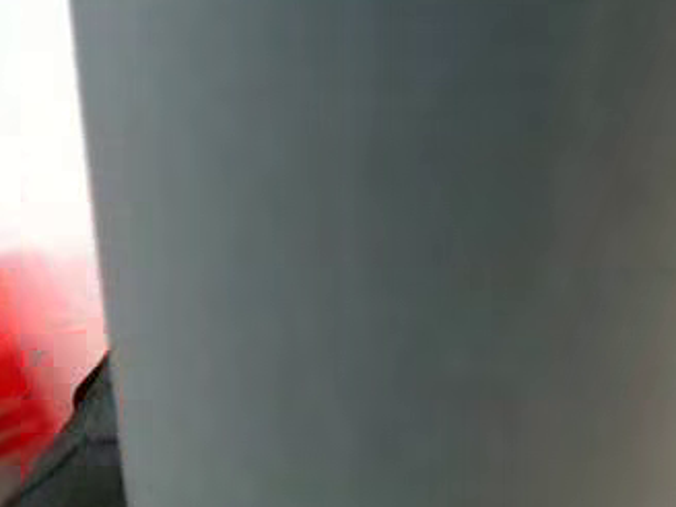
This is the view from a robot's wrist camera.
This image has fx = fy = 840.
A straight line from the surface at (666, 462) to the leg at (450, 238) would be 20 mm long.
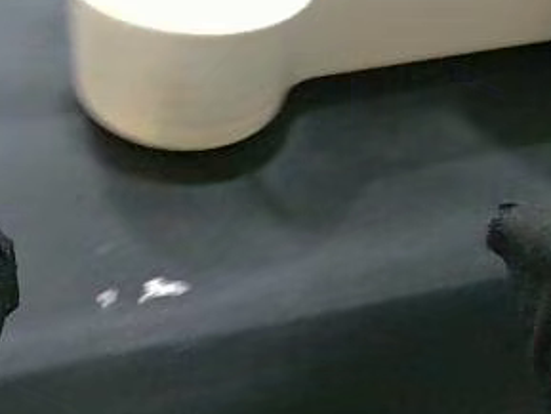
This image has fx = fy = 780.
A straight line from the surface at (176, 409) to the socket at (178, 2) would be 99 mm long.
